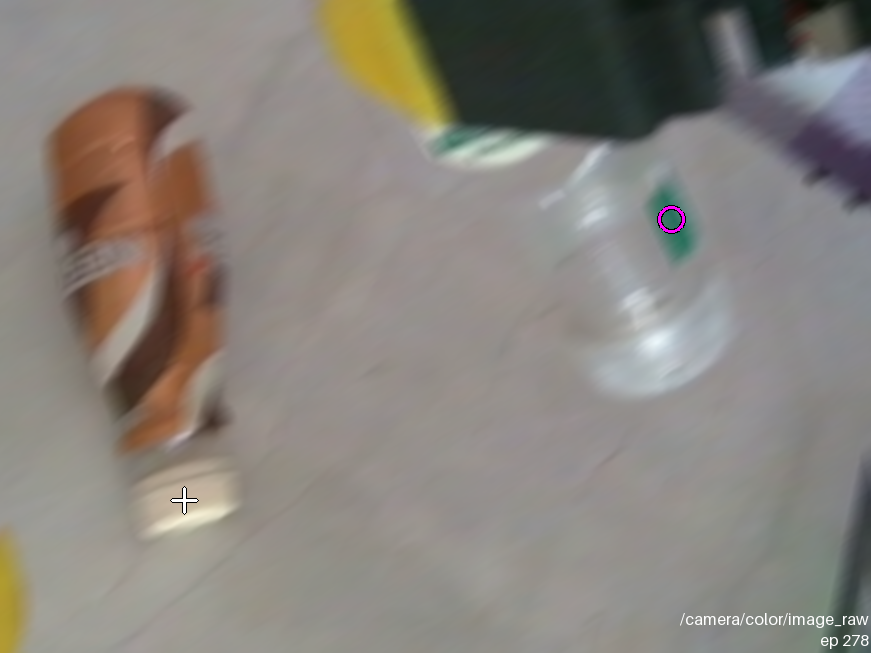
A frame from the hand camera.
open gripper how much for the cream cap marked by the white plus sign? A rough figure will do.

approximately 2 centimeters

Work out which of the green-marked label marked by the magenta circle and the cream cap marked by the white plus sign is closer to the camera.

the green-marked label

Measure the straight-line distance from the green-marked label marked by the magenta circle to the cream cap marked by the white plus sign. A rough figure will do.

approximately 20 centimeters

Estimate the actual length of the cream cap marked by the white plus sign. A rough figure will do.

approximately 3 centimeters

